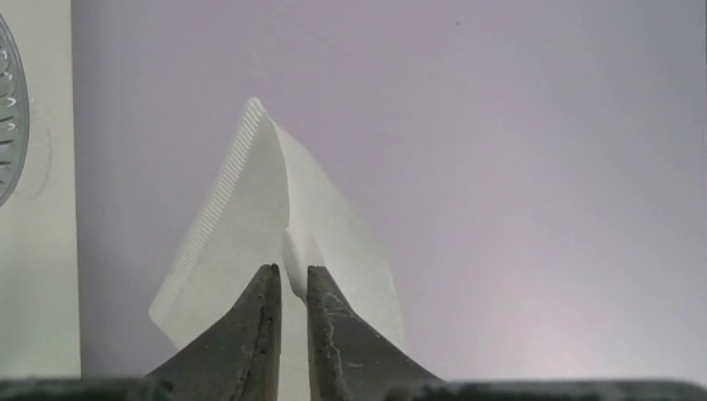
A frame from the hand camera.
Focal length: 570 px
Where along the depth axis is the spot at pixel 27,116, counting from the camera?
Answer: Around 11.8 inches.
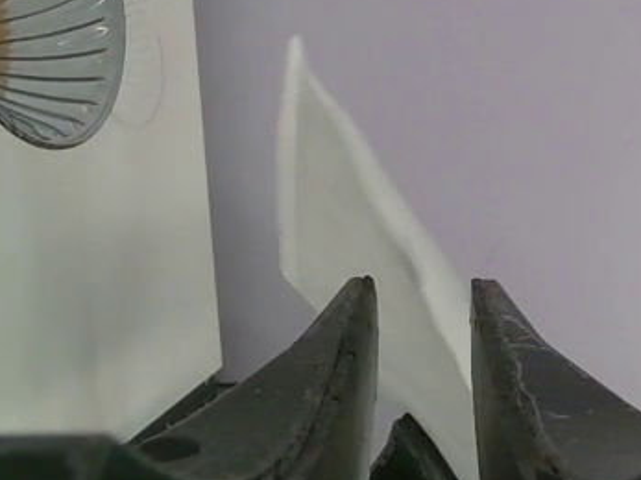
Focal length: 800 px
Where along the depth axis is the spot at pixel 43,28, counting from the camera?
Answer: Around 13.6 inches.
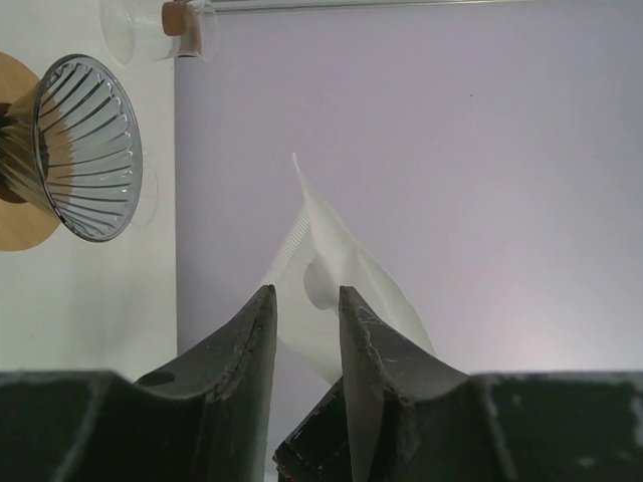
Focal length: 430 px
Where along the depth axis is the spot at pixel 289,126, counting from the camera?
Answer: Around 33.1 inches.
